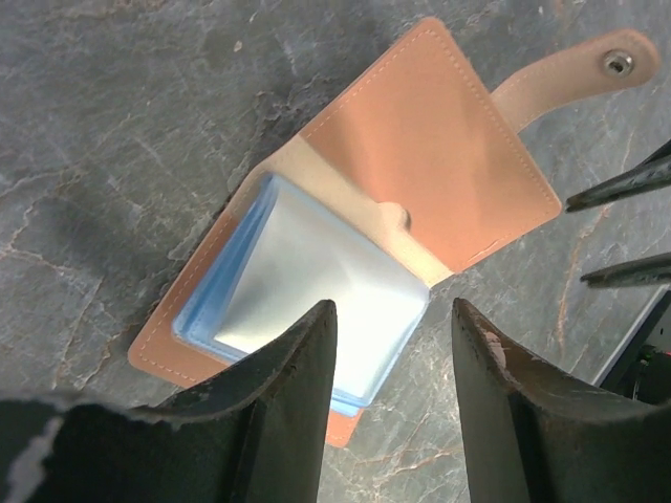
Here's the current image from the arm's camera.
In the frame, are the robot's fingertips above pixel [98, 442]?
yes
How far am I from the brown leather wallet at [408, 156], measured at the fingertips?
2.3 inches
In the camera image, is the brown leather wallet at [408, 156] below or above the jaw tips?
above
